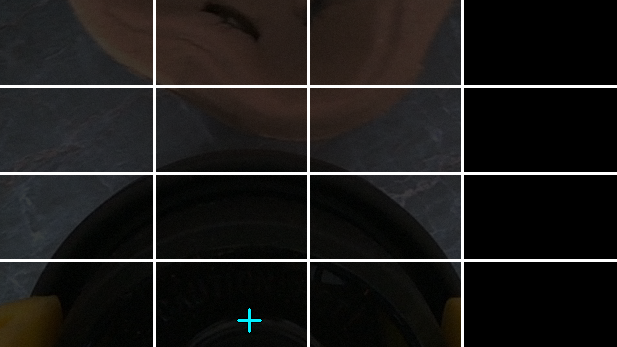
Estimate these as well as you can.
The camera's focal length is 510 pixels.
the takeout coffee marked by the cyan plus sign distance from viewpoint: 7.9 cm
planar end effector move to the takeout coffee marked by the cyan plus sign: left: 0.1 cm, up: 1.1 cm
